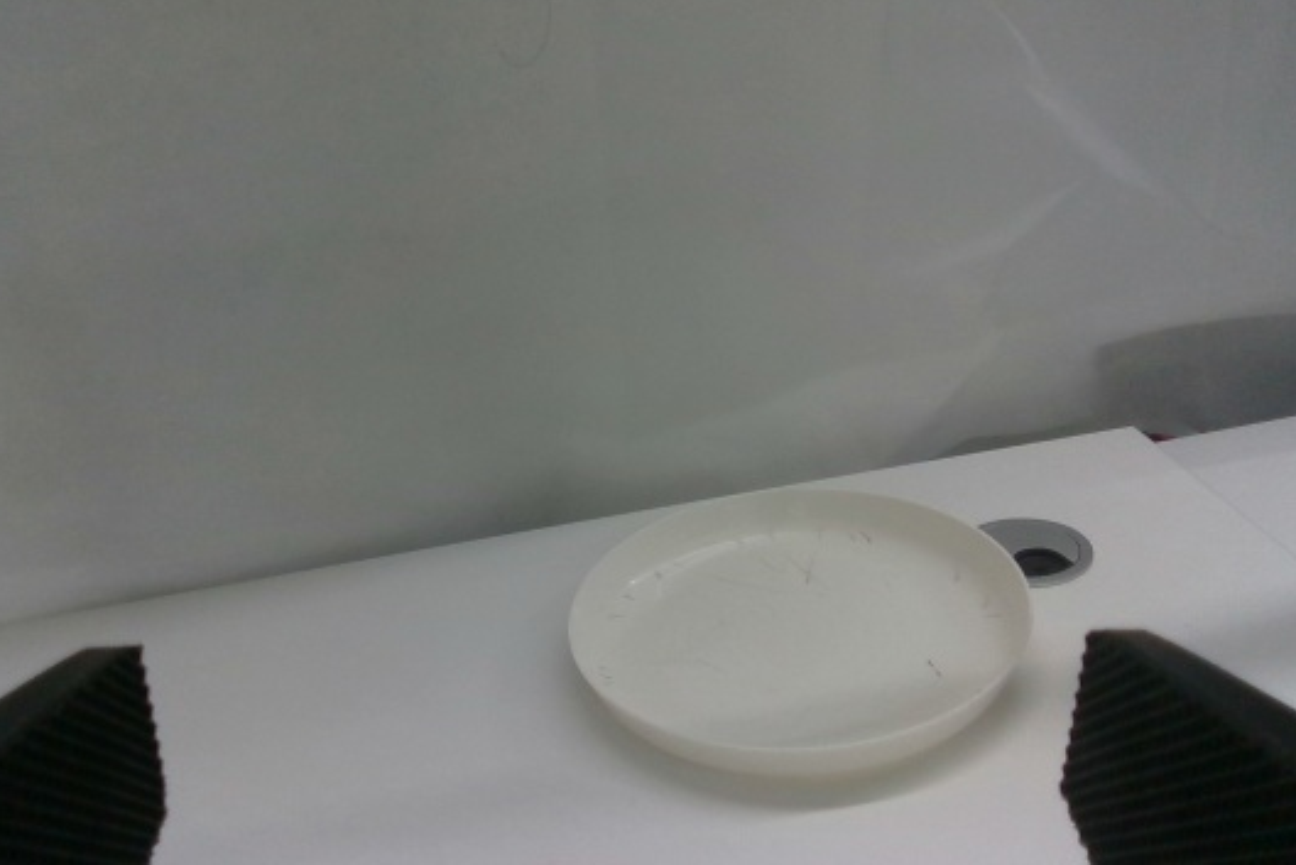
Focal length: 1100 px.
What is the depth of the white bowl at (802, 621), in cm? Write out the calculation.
True size ≈ 17.7 cm
Edge pixels: (569, 632), (1030, 632)
Apparent size = 1030 − 569 = 461 px
Depth = focal length × true size ÷ apparent size = 1100 × 17.7 ÷ 461 = 42.2 cm
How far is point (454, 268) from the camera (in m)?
0.546
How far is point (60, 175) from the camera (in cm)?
50.6
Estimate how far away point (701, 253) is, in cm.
56.0
